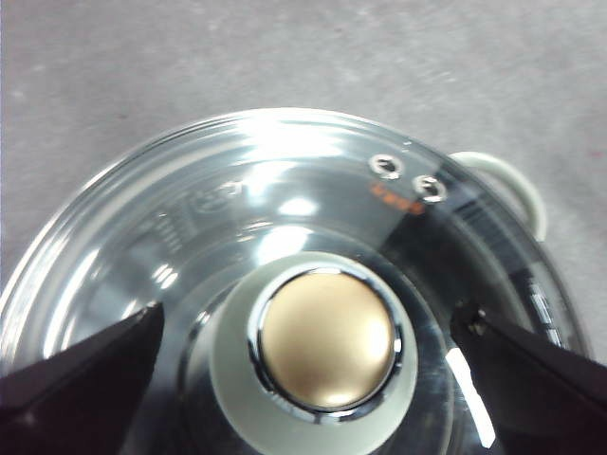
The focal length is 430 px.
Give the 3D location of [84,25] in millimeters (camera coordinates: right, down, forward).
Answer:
(-215, -194, 412)

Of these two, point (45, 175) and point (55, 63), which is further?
point (55, 63)

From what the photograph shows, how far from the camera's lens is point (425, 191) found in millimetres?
230

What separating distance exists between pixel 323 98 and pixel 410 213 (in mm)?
208

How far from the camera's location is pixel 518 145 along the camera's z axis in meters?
0.41

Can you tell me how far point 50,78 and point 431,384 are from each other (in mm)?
399

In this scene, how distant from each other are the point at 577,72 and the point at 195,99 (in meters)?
0.40

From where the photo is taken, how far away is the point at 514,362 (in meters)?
0.10

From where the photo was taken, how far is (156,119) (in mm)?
377

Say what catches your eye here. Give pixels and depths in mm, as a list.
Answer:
- knob (325, 355): 127 mm

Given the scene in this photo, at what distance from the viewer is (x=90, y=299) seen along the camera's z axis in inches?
7.57

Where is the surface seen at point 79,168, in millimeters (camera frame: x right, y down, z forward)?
(-189, -49, 353)

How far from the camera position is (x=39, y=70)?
0.39 metres

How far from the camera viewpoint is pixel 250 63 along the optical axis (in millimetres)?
414

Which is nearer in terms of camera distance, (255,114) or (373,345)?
(373,345)

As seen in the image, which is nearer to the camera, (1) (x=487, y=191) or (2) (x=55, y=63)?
(1) (x=487, y=191)

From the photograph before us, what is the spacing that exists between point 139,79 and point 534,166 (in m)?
0.37

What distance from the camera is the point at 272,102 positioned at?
398 mm
